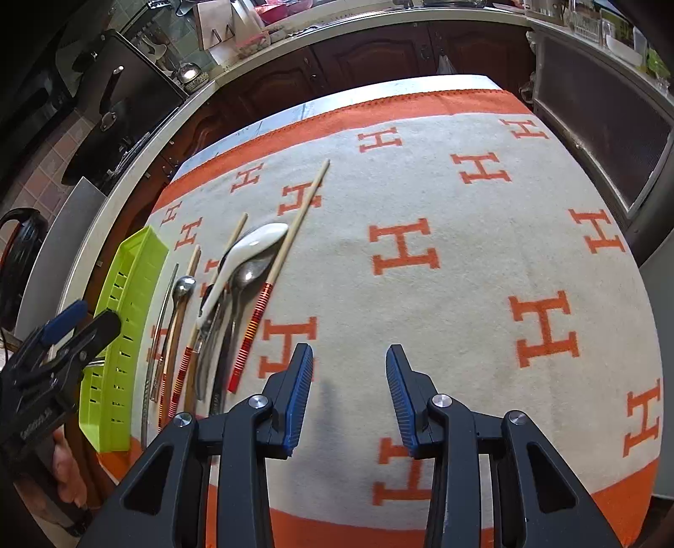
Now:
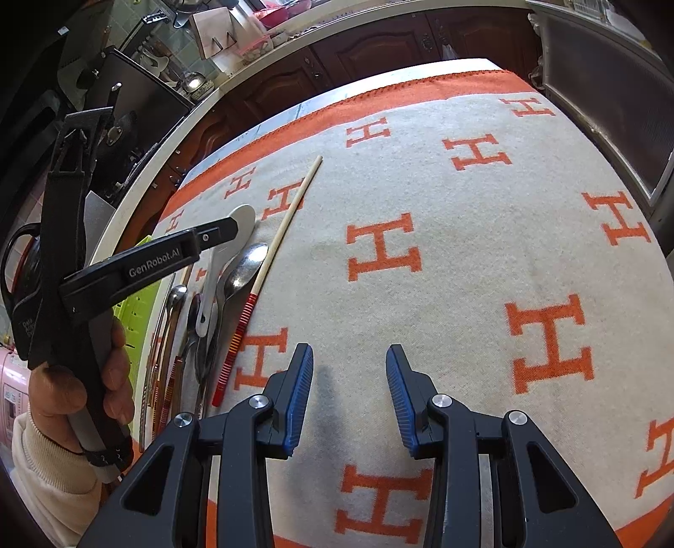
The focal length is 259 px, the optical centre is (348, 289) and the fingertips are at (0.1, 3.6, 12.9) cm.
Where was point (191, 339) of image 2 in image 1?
[203, 330]
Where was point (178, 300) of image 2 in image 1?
[186, 292]
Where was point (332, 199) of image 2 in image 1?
[352, 201]
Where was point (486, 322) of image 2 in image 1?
[495, 310]
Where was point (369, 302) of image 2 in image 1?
[395, 294]
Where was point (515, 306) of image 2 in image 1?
[516, 299]
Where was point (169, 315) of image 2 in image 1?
[176, 306]
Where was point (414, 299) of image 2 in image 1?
[435, 291]
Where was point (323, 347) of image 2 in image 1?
[355, 334]
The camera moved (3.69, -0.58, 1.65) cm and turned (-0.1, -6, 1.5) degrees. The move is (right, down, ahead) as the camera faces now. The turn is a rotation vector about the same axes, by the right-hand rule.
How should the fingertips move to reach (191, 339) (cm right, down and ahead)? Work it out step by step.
Match in image 1: (203, 330)
Lens distortion: too large to triangulate
Estimated depth ~ 19.5 cm
Right of the camera ~ -13.9 cm
Down from the camera ~ 4.4 cm
Offset = (right, down, depth) - fingertips = (-13.9, 4.4, 19.5) - (0.1, 3.6, 12.9) = (-14.0, 0.8, 6.6) cm
Between the fingers? no
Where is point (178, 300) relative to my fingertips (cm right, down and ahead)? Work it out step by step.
Match in image 1: (186, 292)
Lens distortion: too large to triangulate
Estimated depth ~ 23.0 cm
Right of the camera ~ -18.0 cm
Down from the camera ~ 1.2 cm
Offset = (right, down, depth) - fingertips = (-18.0, 1.2, 23.0) - (0.1, 3.6, 12.9) = (-18.1, -2.4, 10.1) cm
Between the fingers? no
